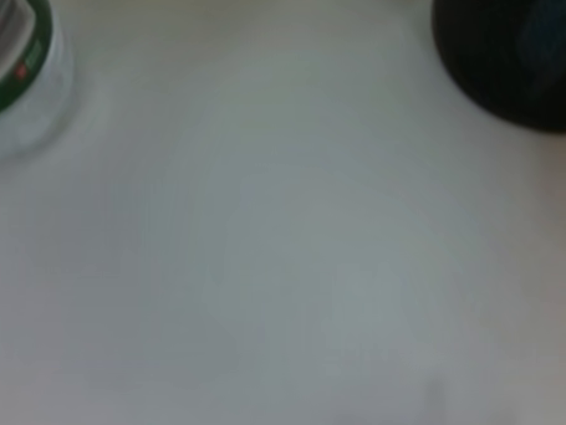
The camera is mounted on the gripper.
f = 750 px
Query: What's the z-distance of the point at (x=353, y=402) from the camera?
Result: 212 mm
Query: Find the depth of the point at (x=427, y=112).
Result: 238 mm
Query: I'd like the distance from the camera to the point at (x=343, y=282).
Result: 223 mm
